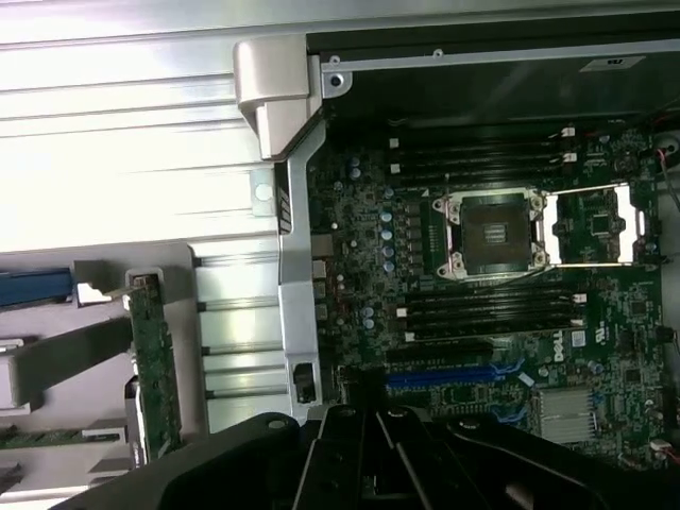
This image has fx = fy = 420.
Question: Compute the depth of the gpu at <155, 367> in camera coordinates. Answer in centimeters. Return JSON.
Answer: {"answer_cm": 31.2}

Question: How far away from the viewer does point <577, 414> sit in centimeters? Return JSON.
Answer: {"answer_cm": 35.4}

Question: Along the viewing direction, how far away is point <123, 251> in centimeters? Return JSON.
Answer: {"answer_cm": 36.6}

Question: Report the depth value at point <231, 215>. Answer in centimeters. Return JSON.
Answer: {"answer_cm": 36.6}

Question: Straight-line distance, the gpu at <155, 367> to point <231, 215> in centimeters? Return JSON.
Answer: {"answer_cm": 13.8}

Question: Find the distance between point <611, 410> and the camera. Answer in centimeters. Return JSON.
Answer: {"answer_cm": 35.8}

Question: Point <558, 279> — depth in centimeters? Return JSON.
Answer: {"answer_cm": 35.4}

